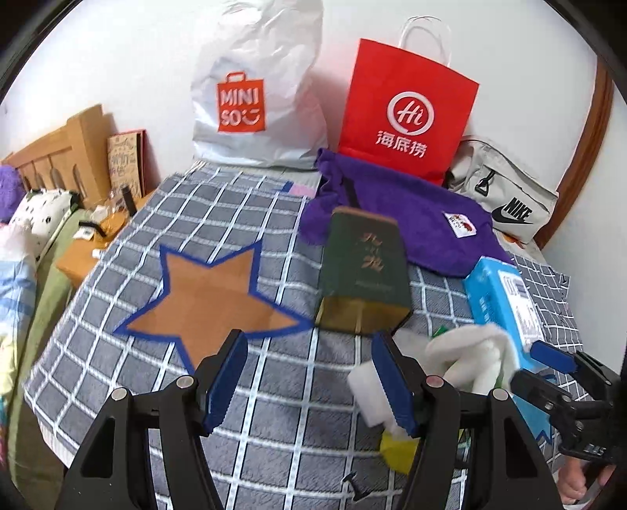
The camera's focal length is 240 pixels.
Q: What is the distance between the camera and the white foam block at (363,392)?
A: 16.3 cm
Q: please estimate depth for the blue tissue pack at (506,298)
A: 21.2 cm
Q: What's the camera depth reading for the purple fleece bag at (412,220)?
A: 36.1 cm
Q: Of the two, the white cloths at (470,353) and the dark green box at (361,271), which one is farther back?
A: the dark green box
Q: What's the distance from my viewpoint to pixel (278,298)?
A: 23.9 cm
